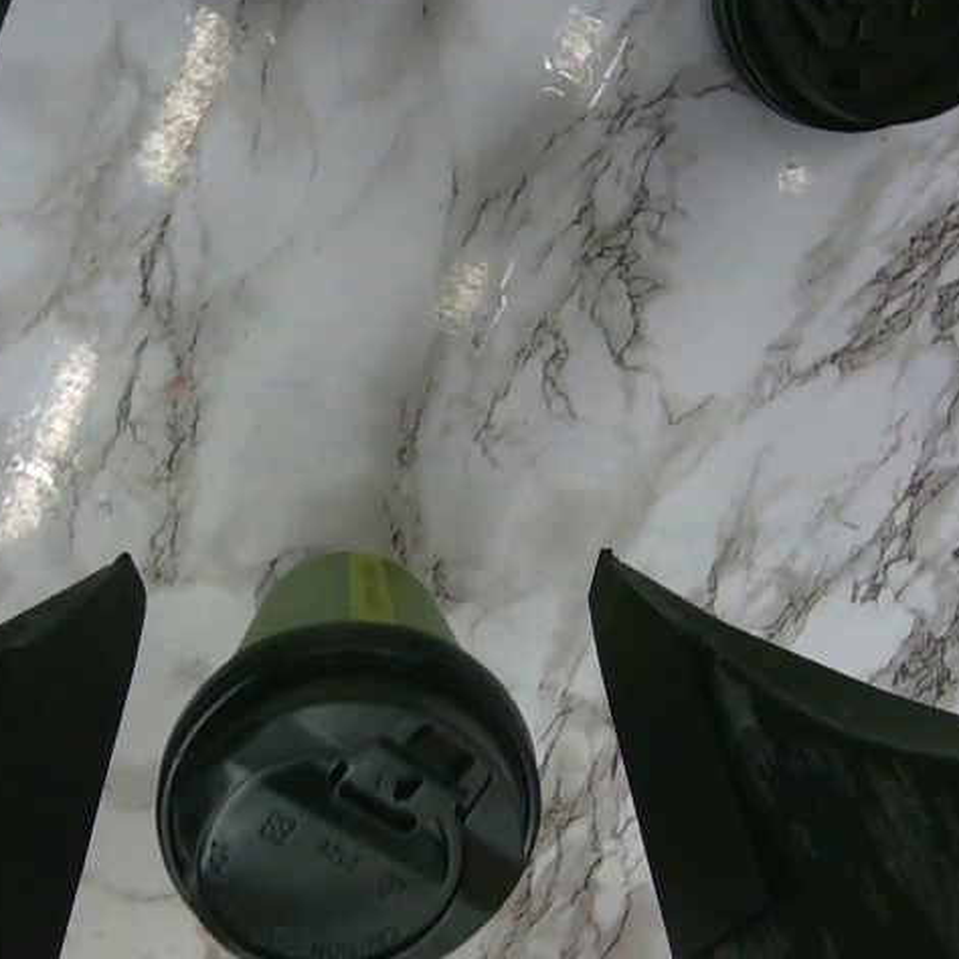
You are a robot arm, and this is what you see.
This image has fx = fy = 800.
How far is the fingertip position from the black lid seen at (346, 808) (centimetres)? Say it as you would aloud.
six centimetres
